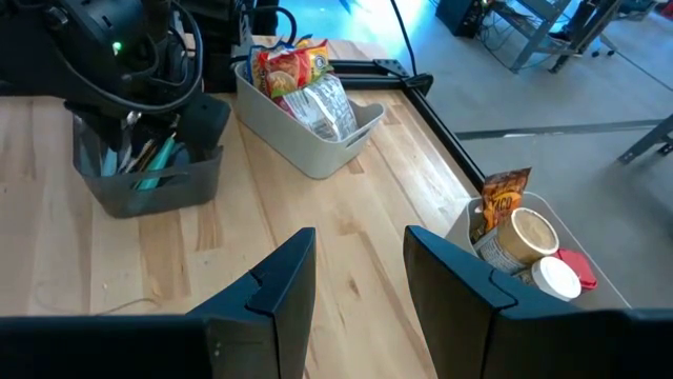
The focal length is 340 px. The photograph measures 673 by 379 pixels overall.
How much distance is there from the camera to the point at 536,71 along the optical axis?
3.21m

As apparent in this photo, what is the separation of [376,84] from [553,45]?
330.3 centimetres

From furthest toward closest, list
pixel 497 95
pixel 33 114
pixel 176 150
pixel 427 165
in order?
pixel 497 95 → pixel 427 165 → pixel 33 114 → pixel 176 150

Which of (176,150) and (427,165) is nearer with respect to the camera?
(176,150)

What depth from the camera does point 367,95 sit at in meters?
0.66

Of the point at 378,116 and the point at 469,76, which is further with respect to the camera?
the point at 469,76

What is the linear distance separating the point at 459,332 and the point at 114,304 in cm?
34.9

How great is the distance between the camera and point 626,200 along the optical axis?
7.206ft

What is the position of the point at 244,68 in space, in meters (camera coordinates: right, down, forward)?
(-0.128, -0.168, 0.484)

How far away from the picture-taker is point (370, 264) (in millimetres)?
422

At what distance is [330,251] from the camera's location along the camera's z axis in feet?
1.38

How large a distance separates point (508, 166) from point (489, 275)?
2.29 metres

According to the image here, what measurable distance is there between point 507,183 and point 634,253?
6.916 ft

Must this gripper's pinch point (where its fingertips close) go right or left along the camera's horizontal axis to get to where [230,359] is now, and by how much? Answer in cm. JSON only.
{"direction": "left", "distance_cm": 2.3}

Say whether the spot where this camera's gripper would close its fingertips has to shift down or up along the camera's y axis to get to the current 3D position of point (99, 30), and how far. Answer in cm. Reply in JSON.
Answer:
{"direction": "up", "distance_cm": 11.0}

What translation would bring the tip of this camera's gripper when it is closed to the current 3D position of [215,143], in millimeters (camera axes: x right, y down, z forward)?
(-128, -61, 227)

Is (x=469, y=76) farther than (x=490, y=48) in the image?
No

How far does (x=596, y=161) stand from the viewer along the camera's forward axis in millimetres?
2423

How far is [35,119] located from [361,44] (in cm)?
60.6

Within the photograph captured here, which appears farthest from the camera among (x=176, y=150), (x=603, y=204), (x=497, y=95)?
(x=497, y=95)

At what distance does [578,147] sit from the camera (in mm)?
2481

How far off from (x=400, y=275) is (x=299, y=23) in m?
2.59

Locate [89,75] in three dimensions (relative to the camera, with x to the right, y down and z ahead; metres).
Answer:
(-0.152, -0.069, 0.210)

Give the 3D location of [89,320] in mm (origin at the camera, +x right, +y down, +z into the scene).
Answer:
(-25, 14, 35)

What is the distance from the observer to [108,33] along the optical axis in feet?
0.67

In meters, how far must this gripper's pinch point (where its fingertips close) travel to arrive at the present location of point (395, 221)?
0.38

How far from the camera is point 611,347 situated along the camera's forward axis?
4.0 centimetres
